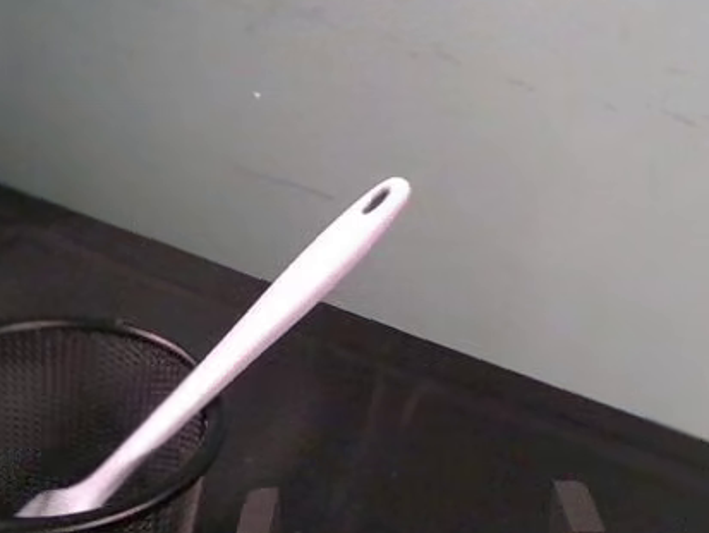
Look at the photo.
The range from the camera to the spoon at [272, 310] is 20.2 cm.
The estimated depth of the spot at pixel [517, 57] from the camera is 64.6 cm.
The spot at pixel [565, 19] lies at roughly 62.0 cm from the camera.
